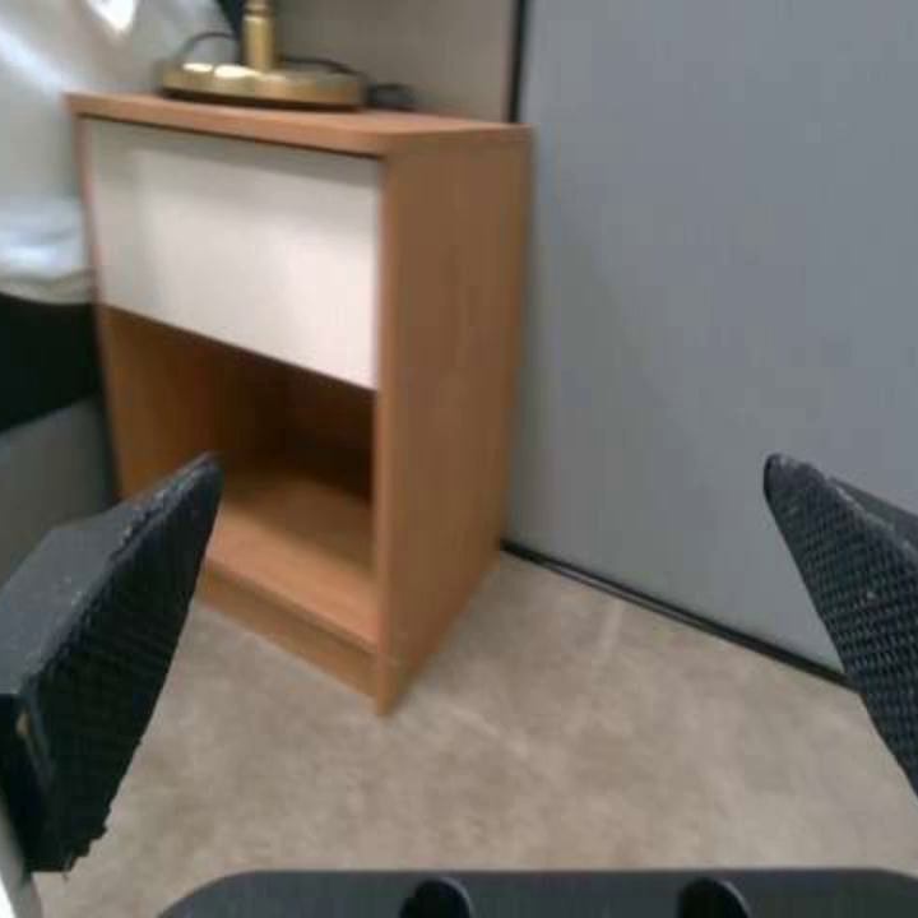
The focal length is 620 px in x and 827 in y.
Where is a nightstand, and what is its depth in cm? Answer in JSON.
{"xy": [310, 358], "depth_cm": 56.9}
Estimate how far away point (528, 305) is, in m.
0.78
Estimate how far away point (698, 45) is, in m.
0.62
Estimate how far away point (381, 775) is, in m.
0.61
